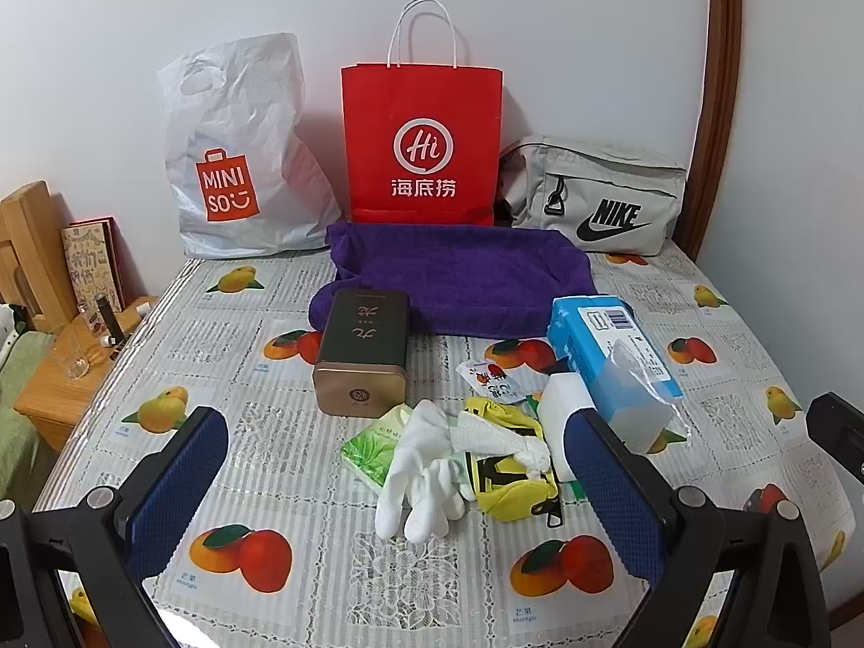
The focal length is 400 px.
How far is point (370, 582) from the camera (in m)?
0.237
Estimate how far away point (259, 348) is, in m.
0.439
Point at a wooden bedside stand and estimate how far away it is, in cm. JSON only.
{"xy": [70, 384], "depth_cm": 57.4}
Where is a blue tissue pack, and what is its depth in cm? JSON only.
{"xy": [612, 358], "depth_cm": 34.0}
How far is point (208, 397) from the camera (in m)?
0.373
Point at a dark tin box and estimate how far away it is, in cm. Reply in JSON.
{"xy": [361, 358], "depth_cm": 34.2}
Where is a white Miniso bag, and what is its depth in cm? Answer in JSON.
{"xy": [240, 155], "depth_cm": 47.2}
